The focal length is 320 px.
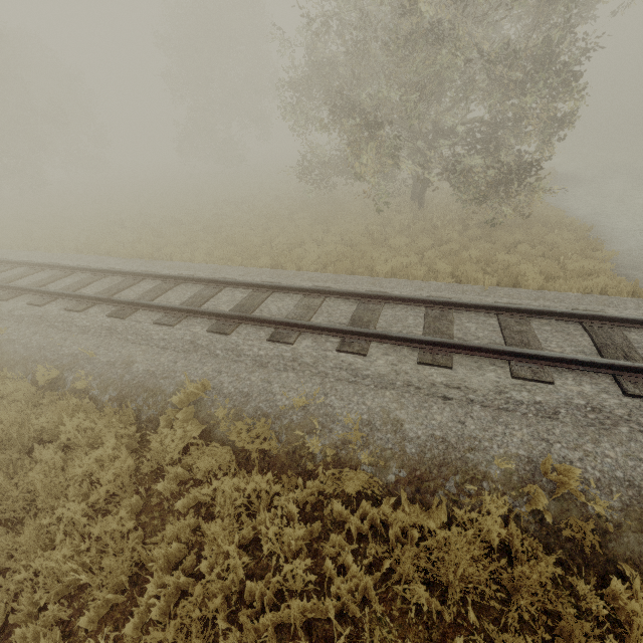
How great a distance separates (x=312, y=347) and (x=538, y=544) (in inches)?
158

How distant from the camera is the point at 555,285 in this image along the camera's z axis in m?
8.28

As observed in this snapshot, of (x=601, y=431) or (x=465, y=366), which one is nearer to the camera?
(x=601, y=431)

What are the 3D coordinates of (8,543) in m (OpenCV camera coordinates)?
(-3.61, 2.56, 3.71)

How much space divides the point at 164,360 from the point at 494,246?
10448 millimetres

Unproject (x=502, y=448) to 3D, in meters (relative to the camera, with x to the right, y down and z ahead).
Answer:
(2.31, 1.62, 4.10)

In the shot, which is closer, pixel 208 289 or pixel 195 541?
pixel 195 541

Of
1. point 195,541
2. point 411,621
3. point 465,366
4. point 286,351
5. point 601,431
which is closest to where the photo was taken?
point 411,621

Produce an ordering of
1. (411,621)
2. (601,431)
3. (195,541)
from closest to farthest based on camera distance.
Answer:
(411,621) < (195,541) < (601,431)

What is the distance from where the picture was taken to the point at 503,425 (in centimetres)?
438

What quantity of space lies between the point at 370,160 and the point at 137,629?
477 inches

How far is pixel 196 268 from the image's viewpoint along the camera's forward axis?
405 inches

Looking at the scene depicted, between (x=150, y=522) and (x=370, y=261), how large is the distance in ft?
27.2

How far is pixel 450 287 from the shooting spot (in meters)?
8.05

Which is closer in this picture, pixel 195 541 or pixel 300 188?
pixel 195 541

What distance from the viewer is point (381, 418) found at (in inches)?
182

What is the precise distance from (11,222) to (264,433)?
25.6 m

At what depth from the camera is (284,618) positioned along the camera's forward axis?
9.95 feet

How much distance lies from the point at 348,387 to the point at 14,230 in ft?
71.2

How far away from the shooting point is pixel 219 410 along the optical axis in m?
5.08

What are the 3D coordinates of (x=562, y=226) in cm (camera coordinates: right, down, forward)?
(917, -362, 1225)

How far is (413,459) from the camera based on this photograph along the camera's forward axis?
4.15m
